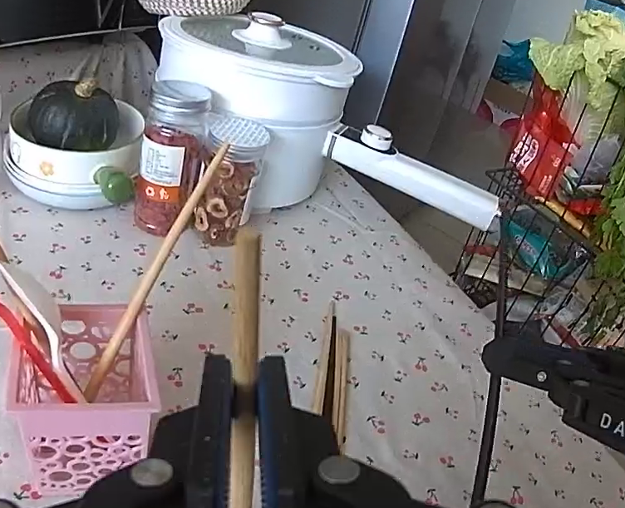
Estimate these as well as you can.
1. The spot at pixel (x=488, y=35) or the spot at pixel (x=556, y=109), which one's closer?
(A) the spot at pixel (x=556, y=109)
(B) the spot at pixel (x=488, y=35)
A
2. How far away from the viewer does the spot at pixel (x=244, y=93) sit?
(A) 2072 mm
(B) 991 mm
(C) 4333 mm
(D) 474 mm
D
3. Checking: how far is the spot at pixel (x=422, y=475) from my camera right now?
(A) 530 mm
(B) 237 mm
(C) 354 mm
C
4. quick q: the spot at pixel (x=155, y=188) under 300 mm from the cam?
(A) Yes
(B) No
B
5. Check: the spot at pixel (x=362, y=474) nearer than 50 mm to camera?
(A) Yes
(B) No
B
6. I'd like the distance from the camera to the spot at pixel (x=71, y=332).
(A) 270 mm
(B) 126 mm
A
